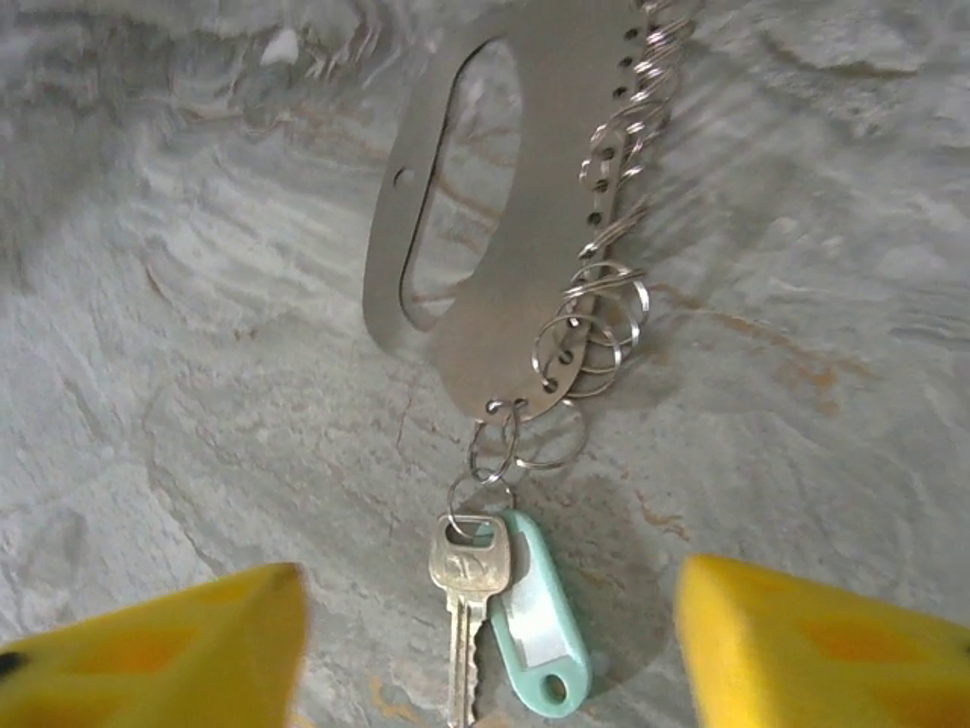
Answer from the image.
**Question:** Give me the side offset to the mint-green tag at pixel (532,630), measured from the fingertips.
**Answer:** It's 1.0 cm to the right.

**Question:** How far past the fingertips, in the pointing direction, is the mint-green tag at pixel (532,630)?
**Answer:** Estimated 3.2 cm.

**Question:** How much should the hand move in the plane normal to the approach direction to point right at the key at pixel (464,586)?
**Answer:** You'd move 0.7 cm to the left and 4.5 cm down.

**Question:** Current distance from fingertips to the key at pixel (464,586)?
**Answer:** Approximately 6.3 cm.

